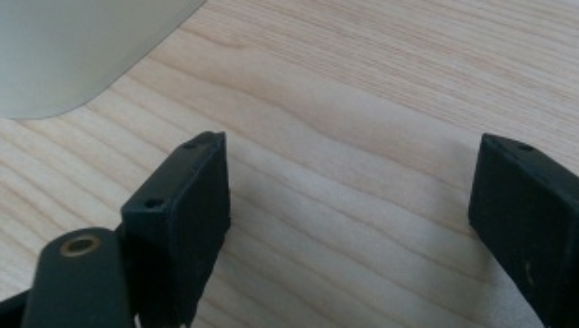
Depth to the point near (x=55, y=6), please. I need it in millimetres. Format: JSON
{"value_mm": 102}
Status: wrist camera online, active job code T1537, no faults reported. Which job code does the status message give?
T1537
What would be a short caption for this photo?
Black gripper above a light wood surface
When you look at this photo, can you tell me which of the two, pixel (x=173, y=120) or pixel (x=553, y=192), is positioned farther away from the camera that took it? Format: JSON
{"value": "pixel (x=173, y=120)"}
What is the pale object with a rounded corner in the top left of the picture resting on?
a wood-grain surface
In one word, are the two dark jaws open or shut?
Open
